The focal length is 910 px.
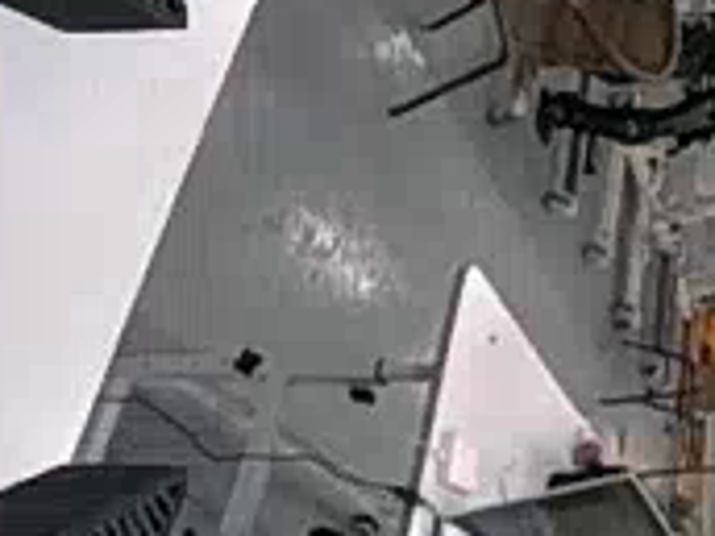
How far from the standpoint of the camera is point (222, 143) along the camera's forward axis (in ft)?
6.180

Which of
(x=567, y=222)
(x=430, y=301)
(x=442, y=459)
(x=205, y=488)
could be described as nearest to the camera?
(x=442, y=459)

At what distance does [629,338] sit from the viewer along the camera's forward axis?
14.769ft

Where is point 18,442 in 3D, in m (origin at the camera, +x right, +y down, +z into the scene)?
(-0.174, 0.091, 0.508)

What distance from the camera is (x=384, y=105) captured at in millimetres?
2438

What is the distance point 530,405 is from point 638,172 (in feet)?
11.544

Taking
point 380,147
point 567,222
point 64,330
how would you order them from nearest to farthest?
point 64,330 < point 380,147 < point 567,222

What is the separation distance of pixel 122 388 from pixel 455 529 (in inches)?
24.16

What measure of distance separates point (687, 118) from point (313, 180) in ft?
5.629

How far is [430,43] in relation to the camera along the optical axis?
2661 mm

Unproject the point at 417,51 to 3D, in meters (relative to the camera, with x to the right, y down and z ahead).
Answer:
(0.178, -0.625, 2.593)

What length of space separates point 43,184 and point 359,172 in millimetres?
1824

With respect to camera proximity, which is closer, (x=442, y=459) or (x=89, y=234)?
(x=89, y=234)

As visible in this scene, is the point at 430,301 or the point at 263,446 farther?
the point at 430,301

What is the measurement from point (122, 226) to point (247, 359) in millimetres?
821

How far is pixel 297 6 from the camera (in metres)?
2.115

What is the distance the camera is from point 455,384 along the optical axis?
3.695 feet

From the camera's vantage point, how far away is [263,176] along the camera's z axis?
1.995m

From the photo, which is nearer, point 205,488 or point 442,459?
point 442,459

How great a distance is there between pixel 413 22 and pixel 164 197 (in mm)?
2107

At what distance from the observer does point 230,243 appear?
1.903 metres

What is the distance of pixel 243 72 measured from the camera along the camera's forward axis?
1949mm

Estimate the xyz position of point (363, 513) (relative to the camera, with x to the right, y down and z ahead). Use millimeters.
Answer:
(22, 590, 2214)
